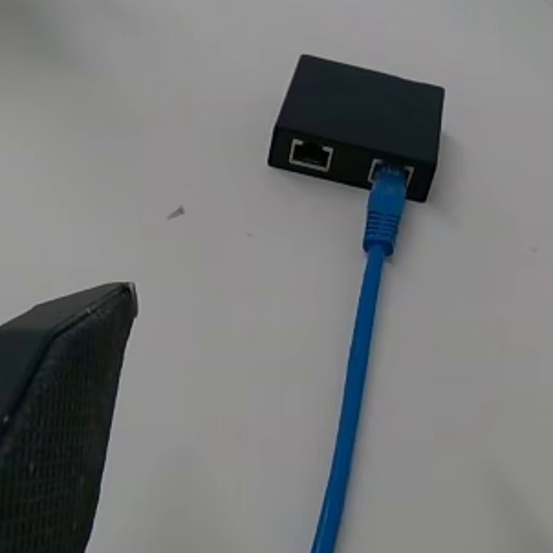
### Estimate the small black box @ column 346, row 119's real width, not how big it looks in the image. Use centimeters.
5.4 cm

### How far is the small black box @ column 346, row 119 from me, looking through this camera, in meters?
0.243 m

